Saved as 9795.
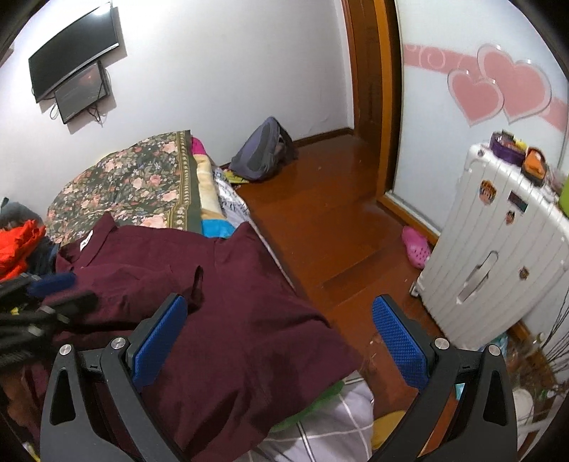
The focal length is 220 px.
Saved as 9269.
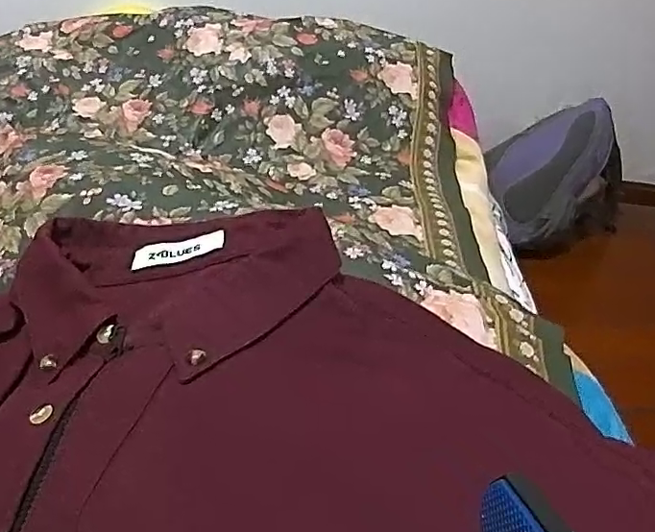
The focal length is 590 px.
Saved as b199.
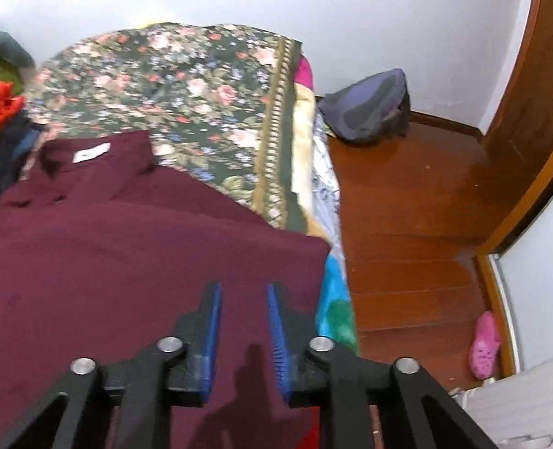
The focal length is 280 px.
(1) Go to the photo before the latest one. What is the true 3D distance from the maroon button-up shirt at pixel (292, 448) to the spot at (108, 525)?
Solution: Around 0.080 meters, point to point.
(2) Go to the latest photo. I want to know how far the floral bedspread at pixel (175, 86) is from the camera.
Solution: Roughly 0.547 meters from the viewpoint.
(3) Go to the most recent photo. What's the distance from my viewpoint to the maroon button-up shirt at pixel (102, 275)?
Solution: 0.192 meters.
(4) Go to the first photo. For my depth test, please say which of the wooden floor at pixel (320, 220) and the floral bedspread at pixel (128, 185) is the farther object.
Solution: It would be the wooden floor.
